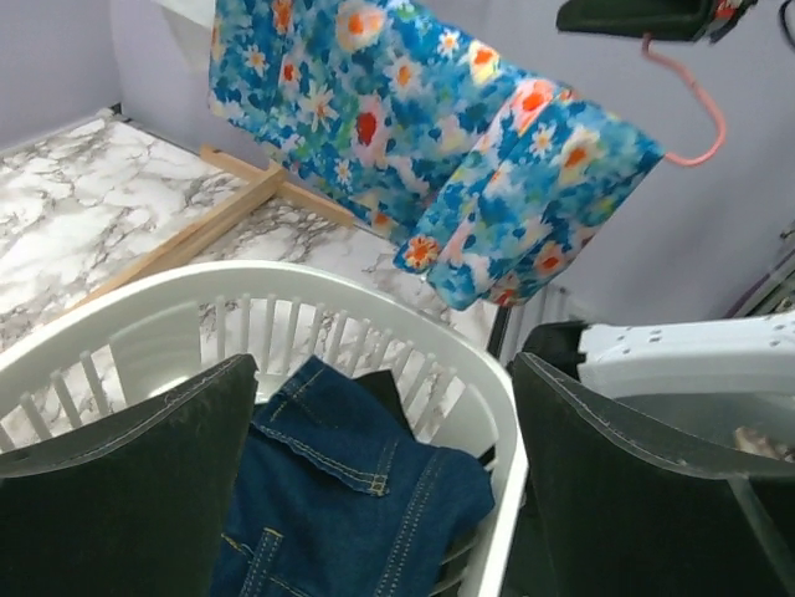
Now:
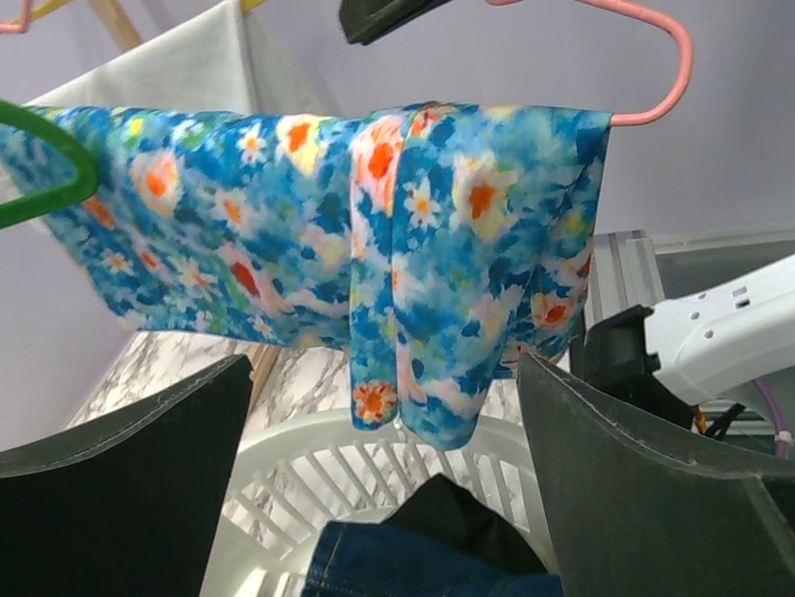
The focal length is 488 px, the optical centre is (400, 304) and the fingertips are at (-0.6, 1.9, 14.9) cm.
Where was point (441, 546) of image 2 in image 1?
[390, 414]
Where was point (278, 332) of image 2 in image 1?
[355, 180]
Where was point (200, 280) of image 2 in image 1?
[321, 110]
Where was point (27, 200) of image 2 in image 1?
out of view
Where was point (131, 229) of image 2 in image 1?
[298, 43]
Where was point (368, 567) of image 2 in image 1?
[333, 402]
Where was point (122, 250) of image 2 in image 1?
[268, 53]
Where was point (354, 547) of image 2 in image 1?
[330, 383]
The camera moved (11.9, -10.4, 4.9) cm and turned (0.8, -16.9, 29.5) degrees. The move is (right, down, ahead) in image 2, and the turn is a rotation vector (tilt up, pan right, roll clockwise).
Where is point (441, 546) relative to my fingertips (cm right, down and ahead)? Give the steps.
Same point in image 1: (390, 414)
Lens distortion: small
With the camera's turn undone = (390, 414) rotated by (-0.8, 16.9, -29.5) degrees = (593, 379)
Parallax in y = 379 - 546 = -167 px
Pixels from centre = 379 - 304 = 75 px
Depth = (focal length · move down - pixels from centre · move ahead) / parallax = (488 · (-10.4) - 75 · 4.9) / (-167) = (-5075.2 - 367.5) / (-167) = -5442.7 / (-167) = 32.6 cm
Right of the camera = (x - centre x) · depth / focal length = (441 - 400) · 32.6 / 488 = 2.7 cm
Down from the camera = (y - centre y) · depth / focal length = (546 - 304) · 32.6 / 488 = 16.2 cm
From the fingertips = (right, down, depth) - fingertips = (2.7, 16.2, 32.6) - (-0.6, 1.9, 14.9) = (3.3, 14.3, 17.7) cm
Would the fingertips close on that exact spot? no
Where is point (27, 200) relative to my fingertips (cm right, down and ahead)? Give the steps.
Same point in image 1: out of view, so can't triangulate
Depth ≈ 26.3 cm
Right of the camera ≈ -20.4 cm
Down from the camera ≈ -5.7 cm
From the fingertips = (right, down, depth) - fingertips = (-20.4, -5.7, 26.3) - (-0.6, 1.9, 14.9) = (-19.8, -7.6, 11.4) cm
Would the fingertips close on that exact spot? no
